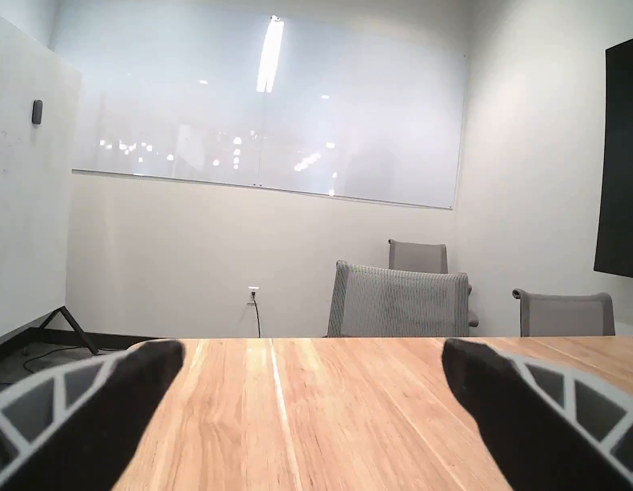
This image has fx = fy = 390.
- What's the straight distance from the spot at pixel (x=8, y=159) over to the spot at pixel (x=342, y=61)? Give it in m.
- 2.18 m
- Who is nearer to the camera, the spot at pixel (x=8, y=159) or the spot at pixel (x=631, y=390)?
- the spot at pixel (x=631, y=390)
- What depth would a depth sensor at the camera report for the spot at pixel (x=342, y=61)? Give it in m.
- 2.76 m
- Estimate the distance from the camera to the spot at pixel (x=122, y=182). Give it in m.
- 2.59 m
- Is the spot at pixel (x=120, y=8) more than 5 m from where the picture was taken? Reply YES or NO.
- NO
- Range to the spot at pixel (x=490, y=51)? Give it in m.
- 2.61 m
